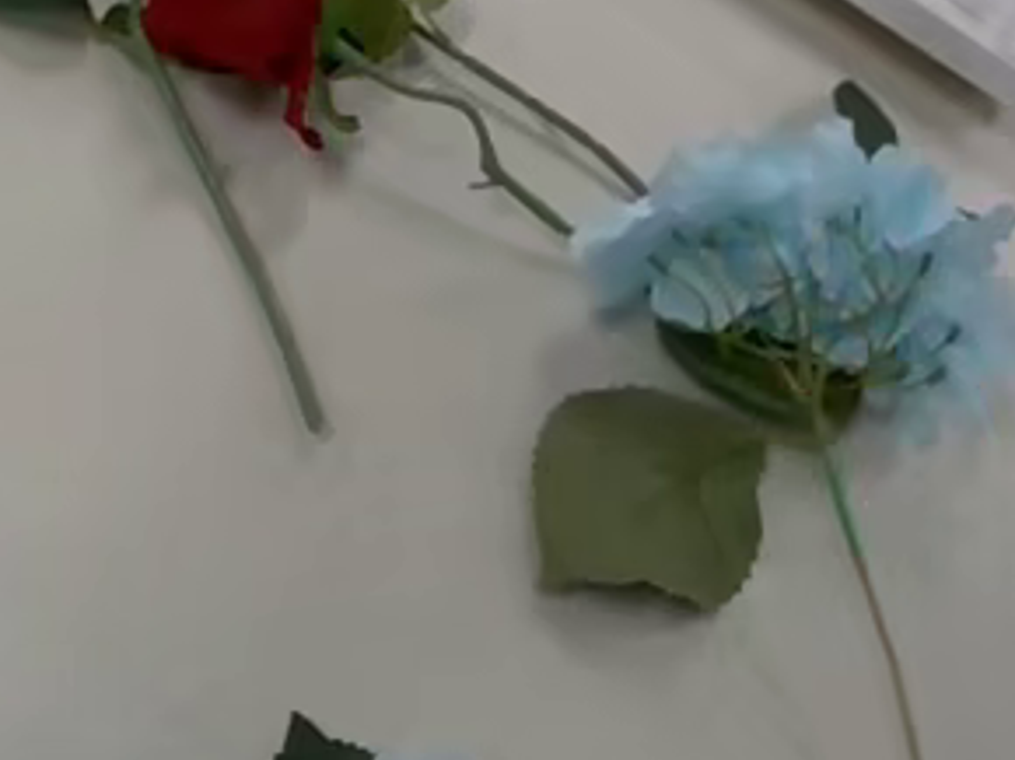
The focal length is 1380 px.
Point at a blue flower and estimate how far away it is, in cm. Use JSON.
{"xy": [883, 271], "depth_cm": 48.3}
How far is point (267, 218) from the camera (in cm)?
49.8
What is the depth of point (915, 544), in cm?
50.9
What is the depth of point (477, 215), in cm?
53.3
